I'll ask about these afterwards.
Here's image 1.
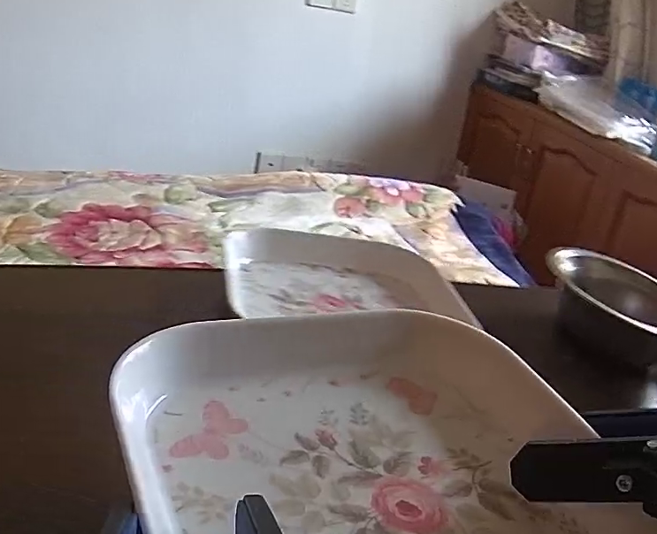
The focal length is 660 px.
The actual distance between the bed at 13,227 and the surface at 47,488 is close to 91.5 cm.
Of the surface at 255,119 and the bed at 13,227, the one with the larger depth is the surface at 255,119.
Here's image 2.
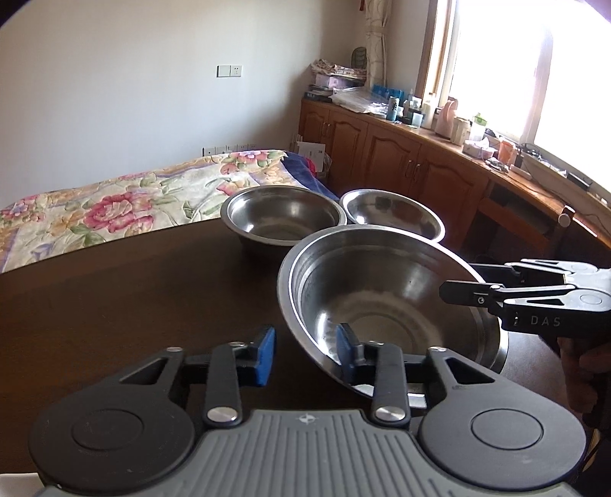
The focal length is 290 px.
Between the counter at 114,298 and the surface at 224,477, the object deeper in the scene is the counter at 114,298.
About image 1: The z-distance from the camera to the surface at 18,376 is 29.0 cm.
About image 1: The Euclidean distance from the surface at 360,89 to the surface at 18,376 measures 207.2 cm.
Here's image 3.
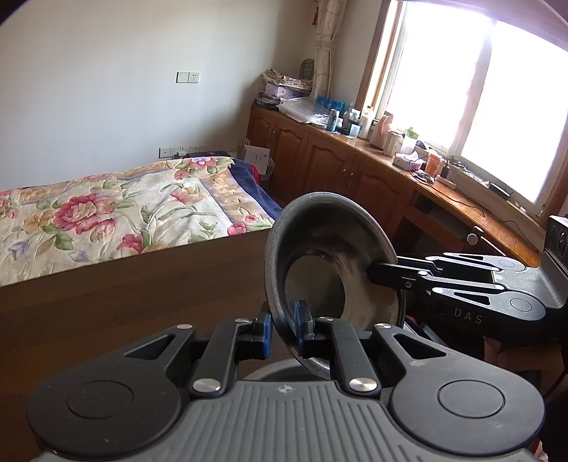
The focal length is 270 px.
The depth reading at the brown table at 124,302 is 29.3 cm.
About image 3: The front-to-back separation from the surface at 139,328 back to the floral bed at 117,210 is 59.2 cm.
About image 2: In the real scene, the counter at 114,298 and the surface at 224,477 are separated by 24.7 cm, point to point.
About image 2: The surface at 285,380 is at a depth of 19.5 cm.
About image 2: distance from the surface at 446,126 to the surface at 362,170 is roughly 58.3 cm
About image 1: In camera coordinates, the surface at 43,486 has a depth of 23.1 cm.
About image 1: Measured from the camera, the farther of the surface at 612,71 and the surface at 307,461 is the surface at 612,71.
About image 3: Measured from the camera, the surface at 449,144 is 136.6 cm away.
